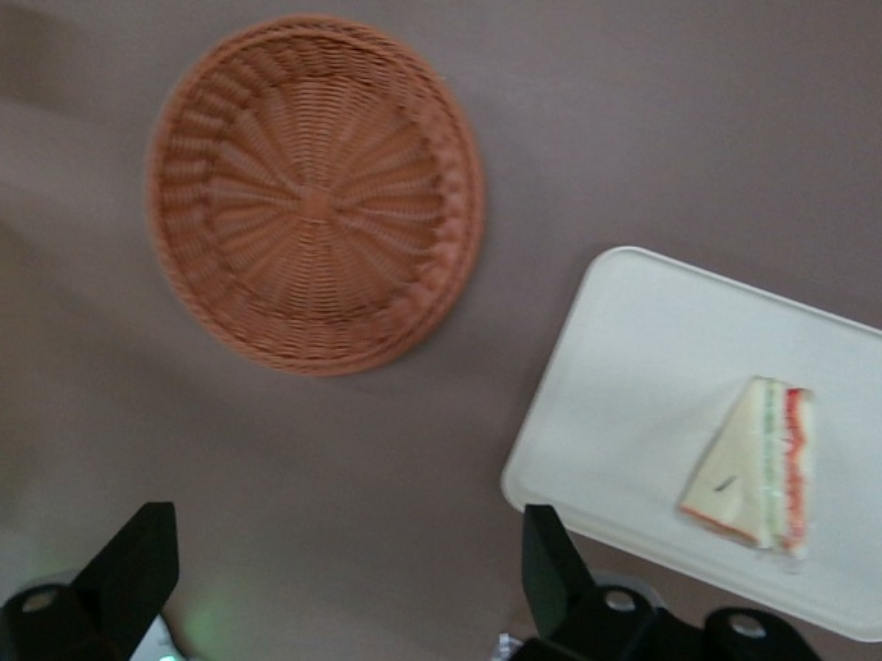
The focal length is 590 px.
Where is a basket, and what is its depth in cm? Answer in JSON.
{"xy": [316, 194], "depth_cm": 52.3}
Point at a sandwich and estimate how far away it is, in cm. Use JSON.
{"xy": [756, 465], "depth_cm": 52.0}
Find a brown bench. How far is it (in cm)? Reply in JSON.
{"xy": [669, 101], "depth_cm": 47.6}
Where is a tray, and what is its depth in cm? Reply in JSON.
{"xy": [639, 361], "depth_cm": 51.9}
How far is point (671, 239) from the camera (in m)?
0.496
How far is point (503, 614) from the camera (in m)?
0.593
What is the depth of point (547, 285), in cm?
52.1
